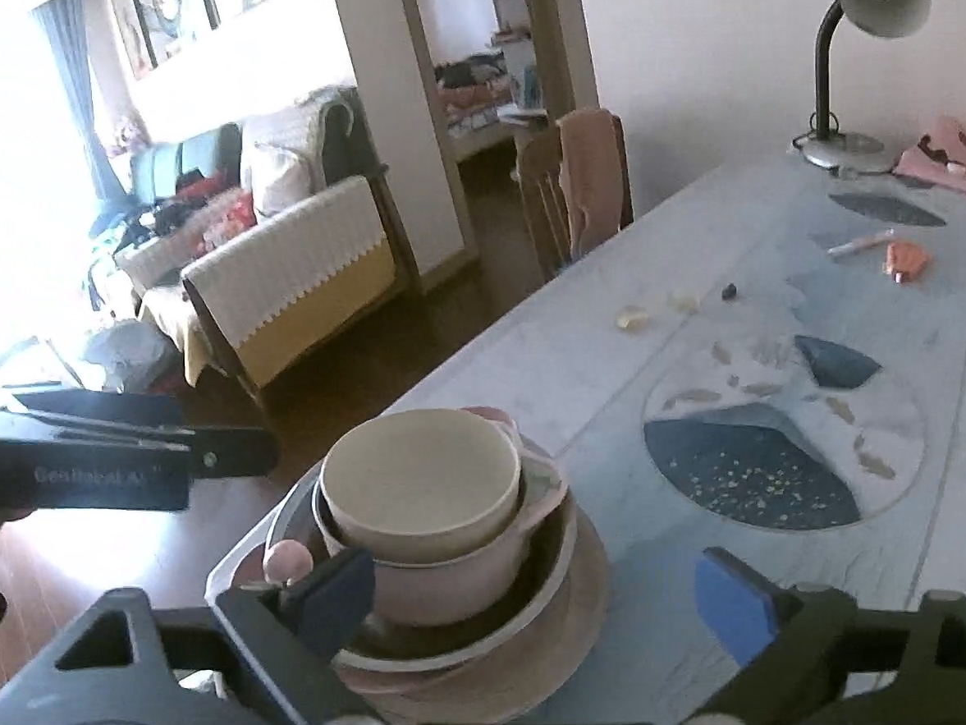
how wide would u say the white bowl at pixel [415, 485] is 0.111 m.
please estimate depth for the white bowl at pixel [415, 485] 0.333 m.
